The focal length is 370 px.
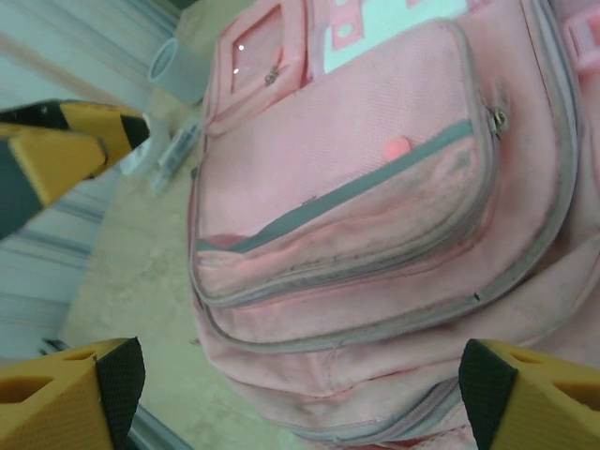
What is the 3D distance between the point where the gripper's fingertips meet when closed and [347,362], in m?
0.107

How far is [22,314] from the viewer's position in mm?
661

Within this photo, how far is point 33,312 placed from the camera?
67.2 cm

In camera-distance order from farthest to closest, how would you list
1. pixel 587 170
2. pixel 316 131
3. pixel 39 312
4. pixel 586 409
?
pixel 39 312
pixel 316 131
pixel 587 170
pixel 586 409

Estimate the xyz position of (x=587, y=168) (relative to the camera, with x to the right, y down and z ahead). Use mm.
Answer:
(125, -23, 158)

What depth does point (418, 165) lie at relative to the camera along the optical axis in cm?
16.9

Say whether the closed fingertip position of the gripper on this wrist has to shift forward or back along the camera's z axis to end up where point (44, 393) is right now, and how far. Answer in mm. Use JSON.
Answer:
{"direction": "back", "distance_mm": 29}

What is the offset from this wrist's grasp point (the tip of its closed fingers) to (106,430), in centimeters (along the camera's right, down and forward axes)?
(-4.2, 1.1, -1.4)

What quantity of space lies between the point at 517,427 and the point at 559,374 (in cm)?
1.3

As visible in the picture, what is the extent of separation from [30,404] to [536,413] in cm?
8.8

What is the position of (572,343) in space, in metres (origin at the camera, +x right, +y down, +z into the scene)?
(0.123, 0.054, 0.164)

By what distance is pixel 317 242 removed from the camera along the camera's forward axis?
0.631 feet

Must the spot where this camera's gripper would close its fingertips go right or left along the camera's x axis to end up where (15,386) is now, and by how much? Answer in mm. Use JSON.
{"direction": "left", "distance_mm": 56}

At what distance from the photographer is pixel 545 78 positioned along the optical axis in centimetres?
18.1

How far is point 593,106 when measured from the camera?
0.170 metres

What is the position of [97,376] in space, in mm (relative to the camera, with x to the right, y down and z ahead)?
(-42, 32, 76)

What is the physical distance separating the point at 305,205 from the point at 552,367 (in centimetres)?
15.1

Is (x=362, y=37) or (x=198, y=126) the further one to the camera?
(x=198, y=126)

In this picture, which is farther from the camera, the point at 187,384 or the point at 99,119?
the point at 187,384

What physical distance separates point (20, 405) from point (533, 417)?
89mm

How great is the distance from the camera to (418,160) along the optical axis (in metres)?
0.171

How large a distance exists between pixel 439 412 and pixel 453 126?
0.131 metres

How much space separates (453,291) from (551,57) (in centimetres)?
12.9

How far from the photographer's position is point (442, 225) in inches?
5.95

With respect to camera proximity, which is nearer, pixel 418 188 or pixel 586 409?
pixel 586 409

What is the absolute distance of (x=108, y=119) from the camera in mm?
269

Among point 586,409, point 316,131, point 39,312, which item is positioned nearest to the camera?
point 586,409
